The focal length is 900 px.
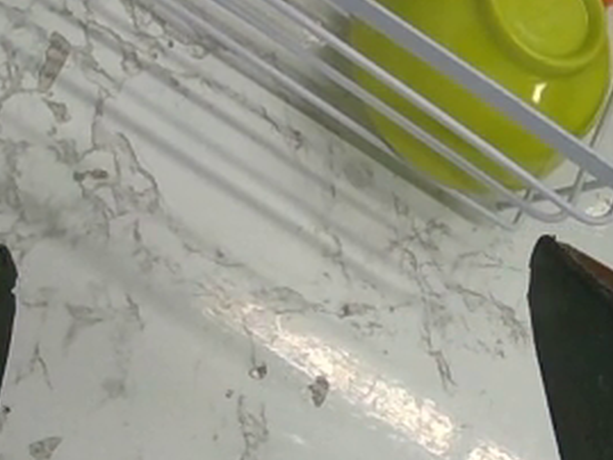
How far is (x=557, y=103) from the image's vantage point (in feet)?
1.093

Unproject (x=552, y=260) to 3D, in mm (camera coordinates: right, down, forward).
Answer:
(38, 5, 141)

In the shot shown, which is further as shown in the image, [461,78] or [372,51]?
[372,51]

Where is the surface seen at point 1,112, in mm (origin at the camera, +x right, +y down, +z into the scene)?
(-119, -45, 340)

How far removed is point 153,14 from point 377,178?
0.387 feet

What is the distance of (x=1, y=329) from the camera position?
142 millimetres

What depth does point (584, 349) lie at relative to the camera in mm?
125

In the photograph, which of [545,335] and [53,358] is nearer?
[545,335]

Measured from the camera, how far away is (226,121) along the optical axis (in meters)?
0.369

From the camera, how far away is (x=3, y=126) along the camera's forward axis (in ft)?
1.113

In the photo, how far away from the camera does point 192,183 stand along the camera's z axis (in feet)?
1.173

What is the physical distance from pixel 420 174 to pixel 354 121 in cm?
3.5

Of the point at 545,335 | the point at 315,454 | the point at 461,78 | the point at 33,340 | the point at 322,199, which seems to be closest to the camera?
the point at 545,335

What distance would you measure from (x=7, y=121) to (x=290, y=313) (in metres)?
0.133

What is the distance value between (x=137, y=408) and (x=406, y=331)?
4.44 inches

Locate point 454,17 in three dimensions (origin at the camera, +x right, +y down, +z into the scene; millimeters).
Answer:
(55, -79, 327)

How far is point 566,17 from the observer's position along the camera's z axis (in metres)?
0.335

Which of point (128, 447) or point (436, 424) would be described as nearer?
point (128, 447)

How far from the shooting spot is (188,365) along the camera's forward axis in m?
0.338

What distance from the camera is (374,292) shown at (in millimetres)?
370

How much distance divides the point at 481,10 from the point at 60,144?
6.62 inches

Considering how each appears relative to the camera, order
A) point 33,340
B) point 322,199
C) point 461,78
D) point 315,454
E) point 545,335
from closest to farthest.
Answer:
point 545,335 < point 461,78 < point 33,340 < point 315,454 < point 322,199

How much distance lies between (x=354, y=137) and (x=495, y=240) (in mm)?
77
